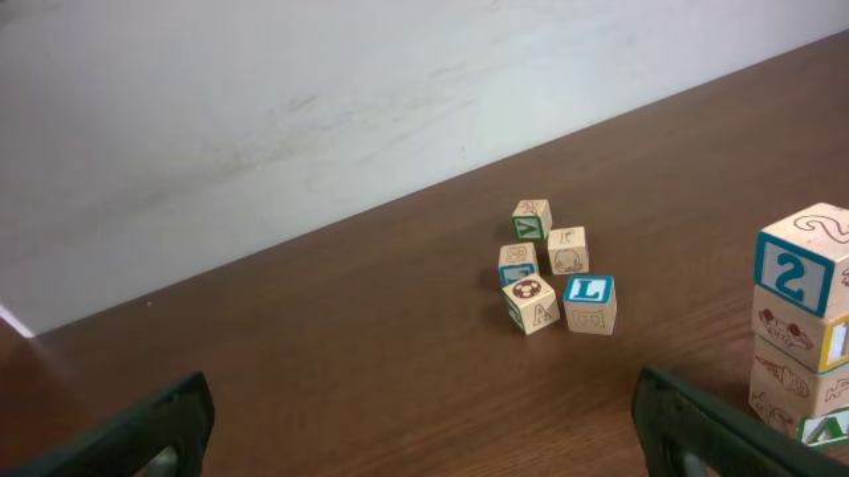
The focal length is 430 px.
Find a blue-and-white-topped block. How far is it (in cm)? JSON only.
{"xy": [803, 244], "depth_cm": 16.3}
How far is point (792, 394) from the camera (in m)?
0.20
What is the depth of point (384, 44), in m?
0.54
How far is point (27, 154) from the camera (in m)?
0.53
